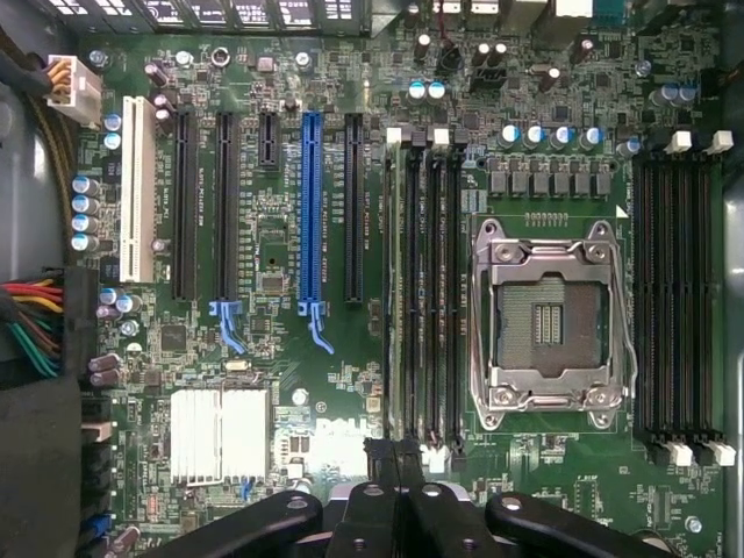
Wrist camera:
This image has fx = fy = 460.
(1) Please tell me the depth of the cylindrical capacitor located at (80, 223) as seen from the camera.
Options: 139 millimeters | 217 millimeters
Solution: 217 millimeters
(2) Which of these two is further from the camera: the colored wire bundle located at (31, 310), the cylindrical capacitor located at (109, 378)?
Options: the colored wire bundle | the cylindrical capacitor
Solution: the cylindrical capacitor
